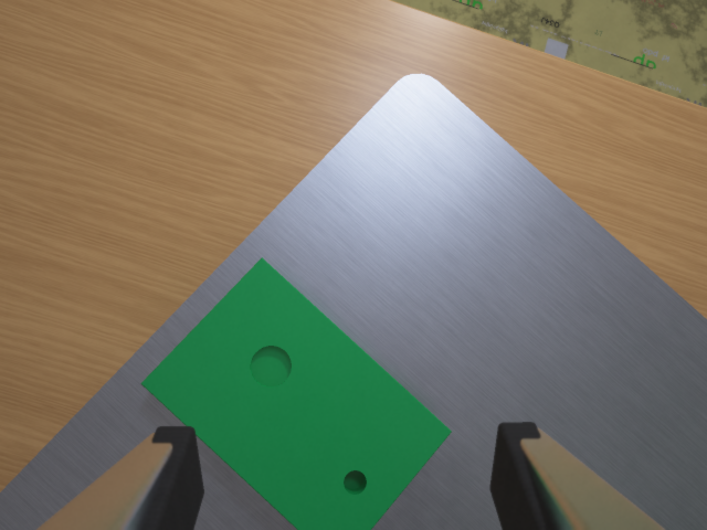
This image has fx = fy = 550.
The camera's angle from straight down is 10 deg.
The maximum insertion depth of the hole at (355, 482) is 0.01 m.
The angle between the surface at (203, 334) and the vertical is 90 deg.
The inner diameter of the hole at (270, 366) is 0.02 m.
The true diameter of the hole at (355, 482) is 0.01 m.
